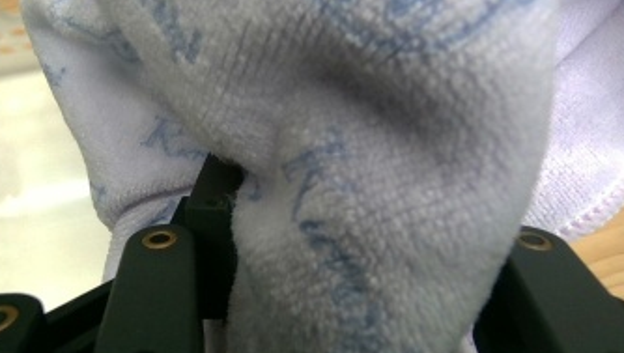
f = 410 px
**camera to point (75, 206) distance pls
Give it in meters. Leave out the unit.**
0.235

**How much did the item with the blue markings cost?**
I can't tell its price from the photo.

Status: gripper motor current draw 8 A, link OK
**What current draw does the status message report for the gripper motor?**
8 A

**Give me the range from the camera to the cloth at (368, 131). Give it in meters. Leave out the unit.**
0.057

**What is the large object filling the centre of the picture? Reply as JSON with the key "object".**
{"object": "cloth"}

**please estimate depth for point (40, 107)
Give it in meters. Leave out the unit.**
0.238

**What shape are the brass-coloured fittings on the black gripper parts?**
They are round rings with a hole in the middle.

